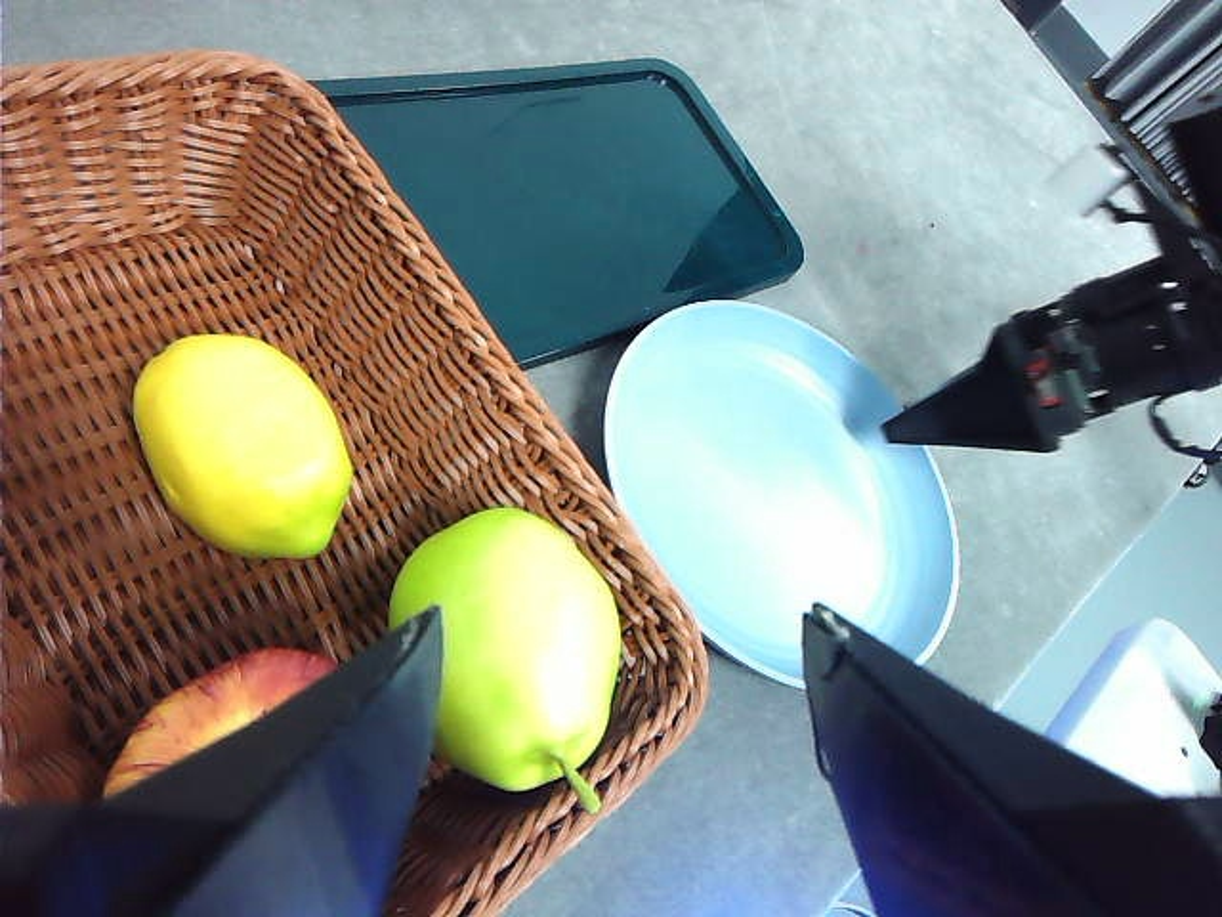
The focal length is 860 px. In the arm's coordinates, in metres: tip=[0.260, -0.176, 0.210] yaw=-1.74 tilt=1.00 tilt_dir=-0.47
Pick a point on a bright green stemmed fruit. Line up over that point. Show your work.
Bright green stemmed fruit: at (512, 640)
Where the gripper would land: (364, 863)
Offset right in the image ≈ 0.018 m
Offset up in the image ≈ 0.049 m
Image right, in the arm's axes = (cos(yaw), sin(yaw)) = (cos(-1.74), sin(-1.74)) = (-0.168, -0.986)
Image up, in the arm's axes = (-sin(yaw), cos(yaw)) = (0.986, -0.168)
Move = offset right × image right + offset up × image up = 0.018 × (-0.168, -0.986) + 0.049 × (0.986, -0.168) = (0.045, -0.026) m
Goal = tip + move = (0.260, -0.176) + (0.045, -0.026) = (0.305, -0.202) m
Distance to move = √(0.045² + (-0.026)²) = 0.052 m
Lined up before moving (within 0.02 m)? 0.052 ≥ 0.02, so no
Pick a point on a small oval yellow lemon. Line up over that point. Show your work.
Small oval yellow lemon: at (243, 442)
Where the gripper would land: (364, 863)
Offset right in the image ≈ -0.064 m
Offset up in the image ≈ 0.101 m
Image right, in the arm's axes = (cos(yaw), sin(yaw)) = (cos(-1.74), sin(-1.74)) = (-0.168, -0.986)
Image up, in the arm's axes = (-sin(yaw), cos(yaw)) = (0.986, -0.168)
Move = offset right × image right + offset up × image up = -0.064 × (-0.168, -0.986) + 0.101 × (0.986, -0.168) = (0.110, 0.046) m
Goal = tip + move = (0.260, -0.176) + (0.110, 0.046) = (0.370, -0.130) m
Distance to move = √(0.110² + 0.046²) = 0.119 m
Lined up before moving (within 0.02 m)? 0.119 ≥ 0.02, so no
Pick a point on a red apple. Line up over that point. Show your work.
Red apple: at (210, 711)
Where the gripper would land: (364, 863)
Offset right in the image ≈ -0.054 m
Offset up in the image ≈ 0.022 m
Image right, in the arm's axes = (cos(yaw), sin(yaw)) = (cos(-1.74), sin(-1.74)) = (-0.168, -0.986)
Image up, in the arm's axes = (-sin(yaw), cos(yaw)) = (0.986, -0.168)
Move = offset right × image right + offset up × image up = -0.054 × (-0.168, -0.986) + 0.022 × (0.986, -0.168) = (0.031, 0.050) m
Goal = tip + move = (0.260, -0.176) + (0.031, 0.050) = (0.291, -0.126) m
Distance to move = √(0.031² + 0.050²) = 0.059 m
Lined up before moving (within 0.02 m)? 0.059 ≥ 0.02, so no
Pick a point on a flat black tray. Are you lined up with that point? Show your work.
Flat black tray: at (554, 193)
Where the gripper would land: (364, 863)
Offset right in the image ≈ 0.042 m
Offset up in the image ≈ 0.316 m
Image right, in the arm's axes = (cos(yaw), sin(yaw)) = (cos(-1.74), sin(-1.74)) = (-0.168, -0.986)
Image up, in the arm's axes = (-sin(yaw), cos(yaw)) = (0.986, -0.168)
Move = offset right × image right + offset up × image up = 0.042 × (-0.168, -0.986) + 0.316 × (0.986, -0.168) = (0.305, -0.095) m
Goal = tip + move = (0.260, -0.176) + (0.305, -0.095) = (0.565, -0.271) m
Distance to move = √(0.305² + (-0.095)²) = 0.319 m
Lined up (within 0.02 m)? 0.319 ≥ 0.02, so no
